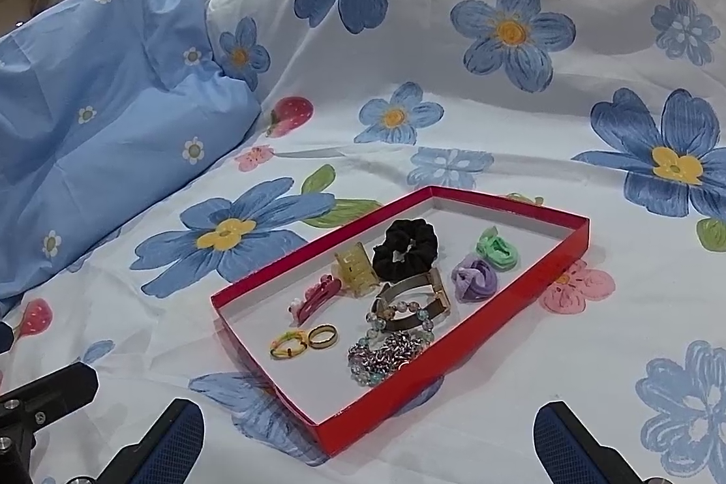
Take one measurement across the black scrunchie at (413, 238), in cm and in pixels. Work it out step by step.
Physical span ≈ 6.4 cm
Opposite edges: (373, 258), (436, 238)
Span in the image = sqrt((436 - 373)^2 + (258 - 238)^2) = 66 px
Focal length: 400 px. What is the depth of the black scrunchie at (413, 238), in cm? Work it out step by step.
Depth = focal length * physical span / span in the image = 400 * 6.4 / 66 = 38.8 cm
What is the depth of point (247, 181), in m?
0.642
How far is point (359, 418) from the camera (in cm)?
21.5
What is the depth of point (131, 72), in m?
0.717
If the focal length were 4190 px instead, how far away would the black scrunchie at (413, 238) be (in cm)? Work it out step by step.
Depth = focal length * physical span / span in the image = 4190 * 6.4 / 66 = 406.3 cm
